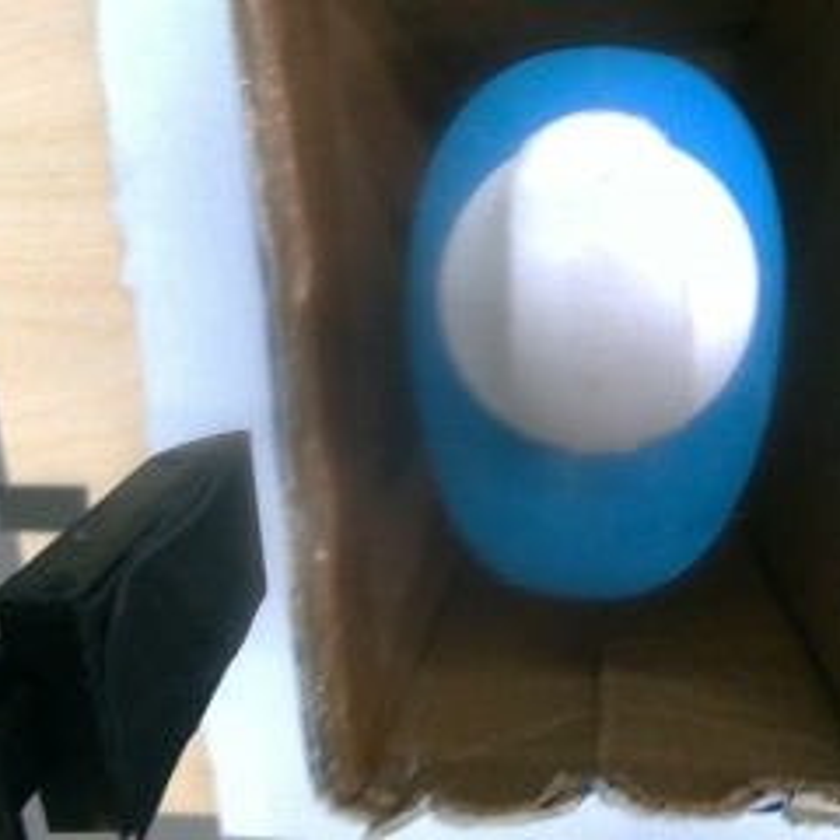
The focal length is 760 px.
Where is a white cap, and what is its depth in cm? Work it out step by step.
Position in the image: (600, 253)
Endpoints: (484, 404), (712, 176)
Apparent size = √((712 − 484)² + (404 − 176)²) = 322 px
True size ≈ 3.2 cm
Distance = focal length × true size ÷ apparent size = 760 × 3.2 ÷ 322 = 7.6 cm
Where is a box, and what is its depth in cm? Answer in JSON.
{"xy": [712, 698], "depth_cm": 14.9}
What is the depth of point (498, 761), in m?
0.136
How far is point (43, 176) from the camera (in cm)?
30.6
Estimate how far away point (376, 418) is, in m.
0.150
